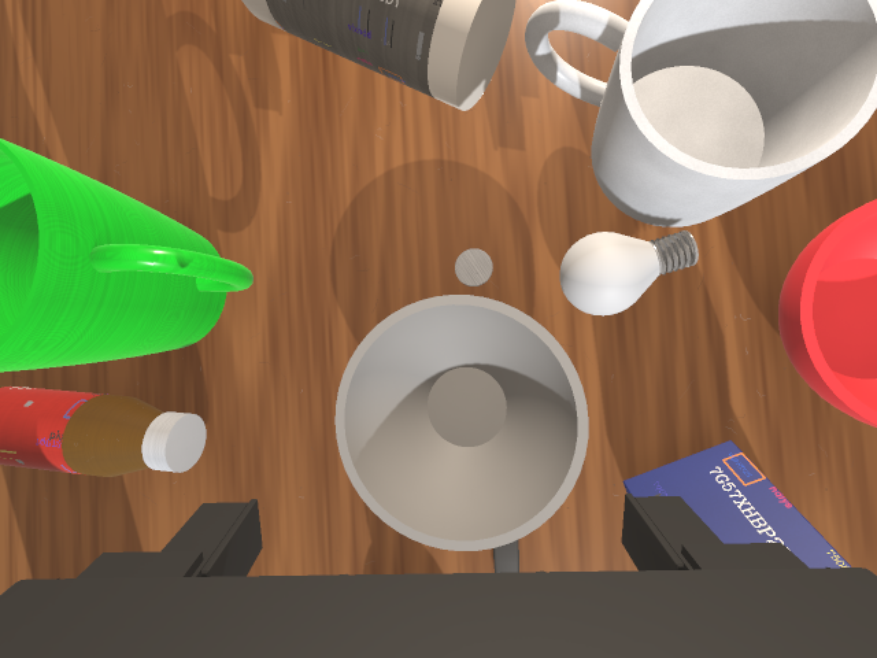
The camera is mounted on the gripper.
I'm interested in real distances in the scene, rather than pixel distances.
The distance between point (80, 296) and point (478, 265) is 6.6in.
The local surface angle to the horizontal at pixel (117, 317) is 87 deg.
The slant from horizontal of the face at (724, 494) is 56 deg.
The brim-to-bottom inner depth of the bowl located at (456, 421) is 1.7in.
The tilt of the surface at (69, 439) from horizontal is 5 deg.
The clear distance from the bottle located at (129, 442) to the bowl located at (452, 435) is 3.7in.
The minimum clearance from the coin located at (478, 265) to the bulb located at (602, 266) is 1.4in.
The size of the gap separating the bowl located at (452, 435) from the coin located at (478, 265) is 1.2in.
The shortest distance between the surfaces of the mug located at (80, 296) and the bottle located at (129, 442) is 0.9in.
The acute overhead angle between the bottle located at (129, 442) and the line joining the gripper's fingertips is 4 deg.
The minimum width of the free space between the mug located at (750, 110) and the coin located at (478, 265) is 2.5in.
